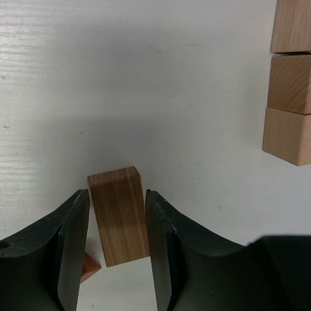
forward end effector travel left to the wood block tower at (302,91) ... 4 cm
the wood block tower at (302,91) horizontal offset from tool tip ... right 10 cm
